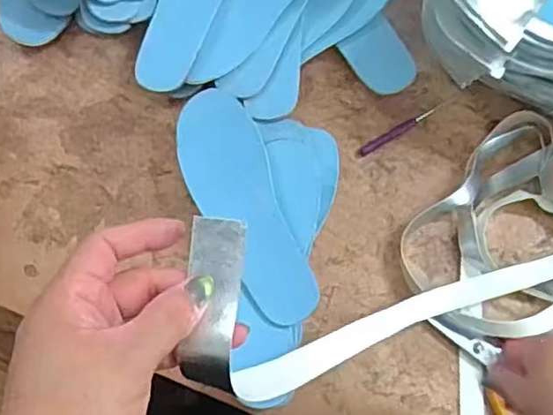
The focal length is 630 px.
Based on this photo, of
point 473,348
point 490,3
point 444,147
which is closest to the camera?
point 490,3

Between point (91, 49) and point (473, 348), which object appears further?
point (91, 49)

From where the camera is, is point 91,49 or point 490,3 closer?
point 490,3

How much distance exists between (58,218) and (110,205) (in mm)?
58

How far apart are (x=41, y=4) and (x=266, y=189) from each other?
0.348 meters

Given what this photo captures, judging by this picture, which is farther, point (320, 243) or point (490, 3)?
point (320, 243)

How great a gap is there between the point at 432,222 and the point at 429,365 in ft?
0.492

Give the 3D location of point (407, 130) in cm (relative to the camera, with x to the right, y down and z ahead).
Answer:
(14.6, -8.6, 70.9)

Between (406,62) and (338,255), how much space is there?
0.224m

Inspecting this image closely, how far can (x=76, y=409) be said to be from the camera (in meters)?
0.243

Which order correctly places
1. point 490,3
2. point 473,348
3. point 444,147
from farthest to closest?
point 444,147 > point 473,348 > point 490,3

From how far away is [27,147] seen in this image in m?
0.689

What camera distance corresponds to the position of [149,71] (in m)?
0.666

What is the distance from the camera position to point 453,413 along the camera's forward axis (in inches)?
24.92

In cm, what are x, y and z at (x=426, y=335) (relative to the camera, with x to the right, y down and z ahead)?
(15.3, 13.0, 64.8)

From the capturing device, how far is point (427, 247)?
0.679 meters

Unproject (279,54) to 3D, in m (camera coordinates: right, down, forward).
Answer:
(0.003, -0.167, 0.683)

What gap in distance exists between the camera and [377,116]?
71.4 cm

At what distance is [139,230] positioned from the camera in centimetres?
30.7

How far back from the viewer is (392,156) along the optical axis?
2.300 ft

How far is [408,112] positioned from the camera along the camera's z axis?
0.718 m

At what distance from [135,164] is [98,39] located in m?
0.161

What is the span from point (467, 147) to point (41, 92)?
48.5 cm
